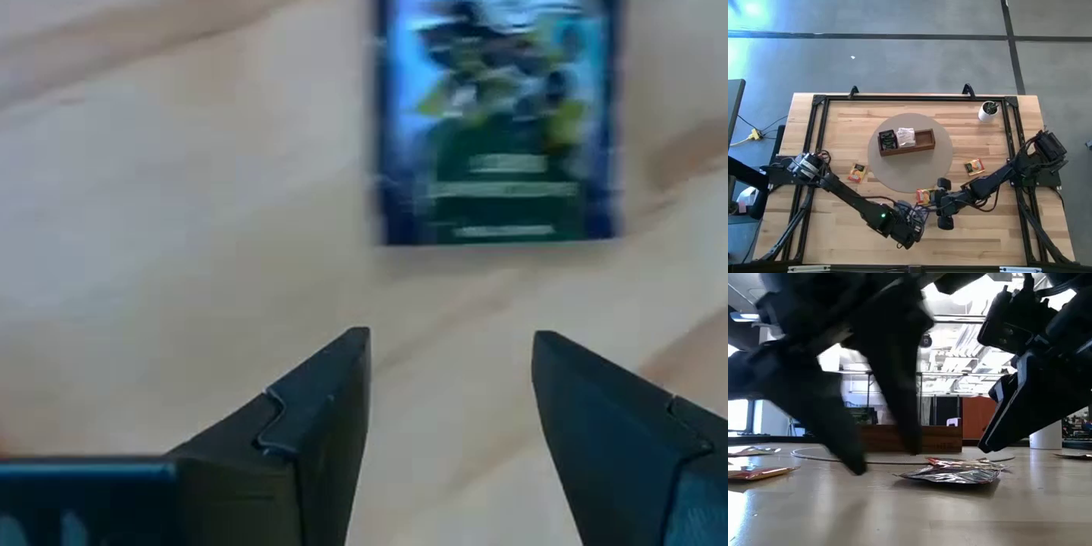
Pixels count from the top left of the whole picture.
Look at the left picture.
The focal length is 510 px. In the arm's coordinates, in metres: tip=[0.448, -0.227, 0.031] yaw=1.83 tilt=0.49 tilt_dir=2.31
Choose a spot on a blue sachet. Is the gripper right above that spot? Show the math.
Blue sachet: pixel (497, 113)
Where the gripper would land: (426, 336)
Offset right in the image ≈ 0.015 m
Offset up in the image ≈ 0.053 m
Image right, in the arm's axes = (cos(yaw), sin(yaw)) = (cos(1.83), sin(1.83)) = (-0.256, 0.967)
Image up, in the arm's axes = (-sin(yaw), cos(yaw)) = (-0.967, -0.256)
Move = offset right × image right + offset up × image up = 0.015 × (-0.256, 0.967) + 0.053 × (-0.967, -0.256) = (-0.055, 0.001) m
New position = tip + move = (0.448, -0.227) + (-0.055, 0.001) = (0.393, -0.226) m
Distance to move = √((-0.055)² + 0.001²) = 0.055 m
Lined up (within 0.02 m)? 0.055 ≥ 0.02, so no
